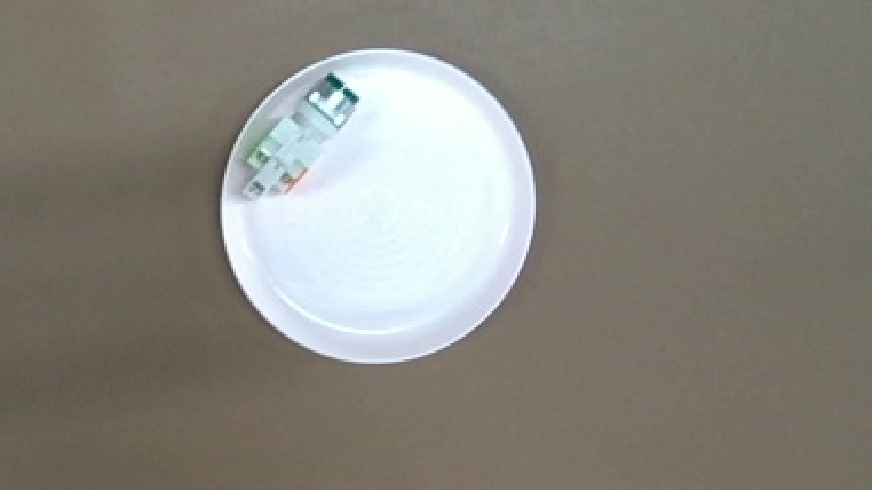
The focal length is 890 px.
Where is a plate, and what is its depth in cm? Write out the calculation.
Location: (378, 264)
Opposite edges: (220, 206), (534, 206)
Size in pixels = 534 − 220 = 314 px
Real size ≈ 18.5 cm
Distance from the camera = focal length × real size / size in pixels = 890 × 18.5 / 314 = 52.4 cm
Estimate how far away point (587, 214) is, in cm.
54.1
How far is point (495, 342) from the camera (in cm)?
56.2
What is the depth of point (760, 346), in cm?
56.7
